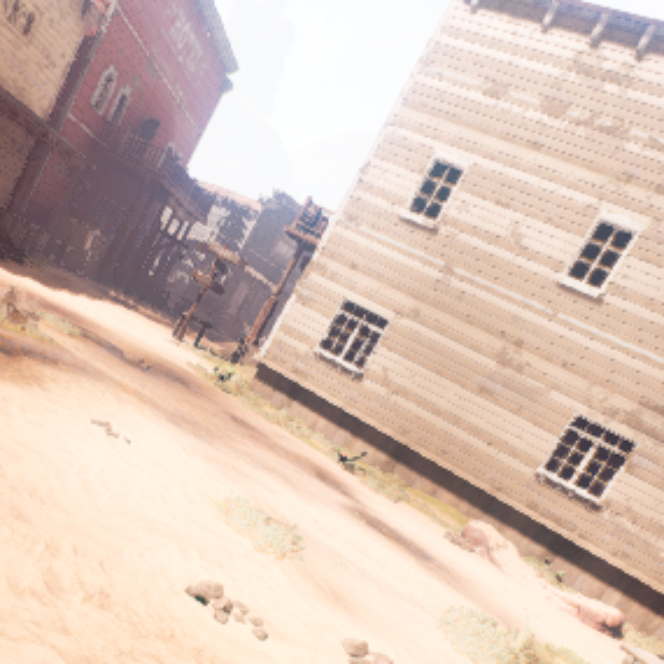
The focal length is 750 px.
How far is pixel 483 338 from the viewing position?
18252 mm

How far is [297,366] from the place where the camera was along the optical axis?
64.1 feet

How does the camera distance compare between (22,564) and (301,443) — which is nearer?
(22,564)

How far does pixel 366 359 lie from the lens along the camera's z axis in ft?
63.0

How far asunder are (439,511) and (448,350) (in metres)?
3.86

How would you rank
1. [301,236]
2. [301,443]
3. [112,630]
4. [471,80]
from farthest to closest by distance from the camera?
1. [301,236]
2. [471,80]
3. [301,443]
4. [112,630]

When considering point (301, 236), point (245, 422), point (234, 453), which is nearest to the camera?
point (234, 453)

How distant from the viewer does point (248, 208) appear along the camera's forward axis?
4678cm

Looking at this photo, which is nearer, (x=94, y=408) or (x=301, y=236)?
(x=94, y=408)

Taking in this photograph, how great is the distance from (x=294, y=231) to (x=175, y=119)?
16.8 m

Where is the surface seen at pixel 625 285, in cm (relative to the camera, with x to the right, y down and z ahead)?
(599, -79, 1760)

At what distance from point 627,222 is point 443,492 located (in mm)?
6931

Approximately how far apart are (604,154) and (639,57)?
2.12 metres

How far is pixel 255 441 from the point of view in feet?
43.1

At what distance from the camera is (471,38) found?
19.9 meters

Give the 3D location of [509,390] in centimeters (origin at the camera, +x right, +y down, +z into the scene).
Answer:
(382, 145, 1784)

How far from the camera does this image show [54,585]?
13.2ft

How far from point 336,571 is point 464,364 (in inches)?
442

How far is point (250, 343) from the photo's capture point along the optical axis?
2478 centimetres

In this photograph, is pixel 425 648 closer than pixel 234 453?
Yes

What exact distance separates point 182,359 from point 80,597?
15.4 meters

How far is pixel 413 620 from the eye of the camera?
24.2 ft

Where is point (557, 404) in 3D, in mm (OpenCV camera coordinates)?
(4766, 1730, 17465)
